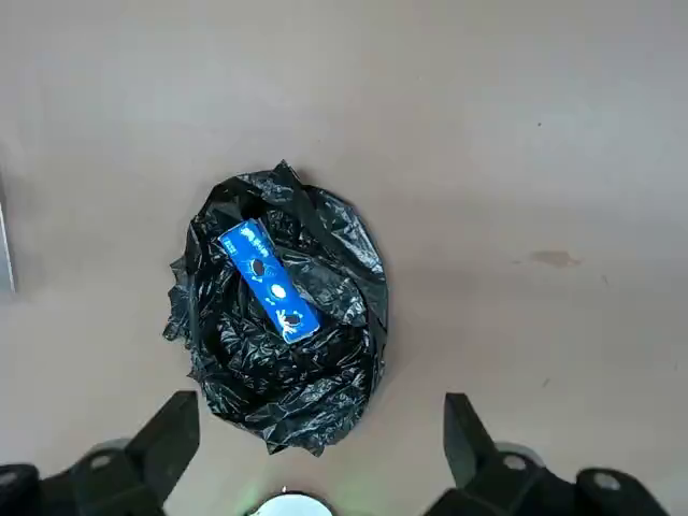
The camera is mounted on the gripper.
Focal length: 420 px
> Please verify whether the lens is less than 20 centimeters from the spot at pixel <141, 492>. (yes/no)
yes
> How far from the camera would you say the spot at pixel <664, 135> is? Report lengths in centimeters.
around 56.5 centimeters
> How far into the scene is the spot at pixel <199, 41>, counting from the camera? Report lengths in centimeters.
around 53.7 centimeters
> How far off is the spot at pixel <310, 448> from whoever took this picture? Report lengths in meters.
around 0.599 meters
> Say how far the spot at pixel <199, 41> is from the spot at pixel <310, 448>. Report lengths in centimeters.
around 57.6 centimeters
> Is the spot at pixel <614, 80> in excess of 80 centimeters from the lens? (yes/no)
no
